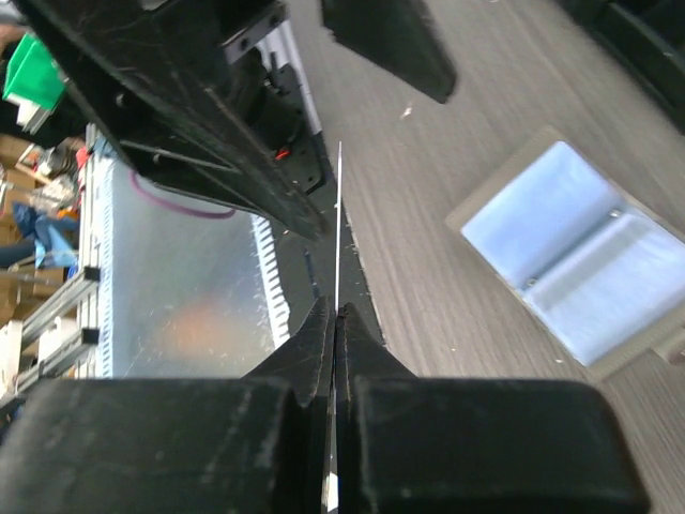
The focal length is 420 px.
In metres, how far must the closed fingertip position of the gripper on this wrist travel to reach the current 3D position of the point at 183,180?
0.079

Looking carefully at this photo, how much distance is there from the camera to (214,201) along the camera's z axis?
0.538ft

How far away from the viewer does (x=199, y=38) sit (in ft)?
0.535

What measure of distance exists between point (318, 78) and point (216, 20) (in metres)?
0.358

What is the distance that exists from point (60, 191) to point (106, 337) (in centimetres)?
290.3

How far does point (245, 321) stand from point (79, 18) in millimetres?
409

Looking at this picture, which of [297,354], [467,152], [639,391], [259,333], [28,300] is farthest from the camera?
[28,300]

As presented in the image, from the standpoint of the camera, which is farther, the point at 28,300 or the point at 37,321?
the point at 28,300

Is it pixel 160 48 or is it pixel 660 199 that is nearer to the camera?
pixel 160 48

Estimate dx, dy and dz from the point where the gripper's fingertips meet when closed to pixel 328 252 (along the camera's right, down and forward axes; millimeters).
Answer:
(-14, -23, 287)

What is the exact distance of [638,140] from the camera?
11.51 inches

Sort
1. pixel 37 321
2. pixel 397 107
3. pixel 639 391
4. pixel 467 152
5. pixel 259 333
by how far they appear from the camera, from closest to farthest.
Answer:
pixel 639 391, pixel 467 152, pixel 397 107, pixel 259 333, pixel 37 321

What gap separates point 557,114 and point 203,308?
44.5 cm

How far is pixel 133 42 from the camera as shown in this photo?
4.38 inches

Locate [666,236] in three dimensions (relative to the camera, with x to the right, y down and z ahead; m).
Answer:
(0.202, -0.013, 0.260)

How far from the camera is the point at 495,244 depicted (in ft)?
1.028

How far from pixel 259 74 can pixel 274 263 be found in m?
0.200

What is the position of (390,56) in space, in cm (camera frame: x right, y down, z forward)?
(2.1, -9.0, 18.7)

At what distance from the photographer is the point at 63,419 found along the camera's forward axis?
0.032m

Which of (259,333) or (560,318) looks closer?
(560,318)

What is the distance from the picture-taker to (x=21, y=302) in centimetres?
249.0

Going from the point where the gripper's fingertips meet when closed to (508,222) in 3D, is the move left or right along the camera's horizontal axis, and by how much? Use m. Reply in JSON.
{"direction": "right", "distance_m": 0.124}

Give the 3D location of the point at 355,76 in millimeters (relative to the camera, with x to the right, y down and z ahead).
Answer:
(13, -204, 474)

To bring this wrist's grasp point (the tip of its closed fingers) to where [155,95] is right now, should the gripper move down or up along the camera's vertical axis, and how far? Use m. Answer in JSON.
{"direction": "up", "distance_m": 0.063}

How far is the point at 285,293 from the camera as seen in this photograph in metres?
0.458

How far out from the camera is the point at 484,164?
1.173 feet

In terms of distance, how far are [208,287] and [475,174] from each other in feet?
1.180
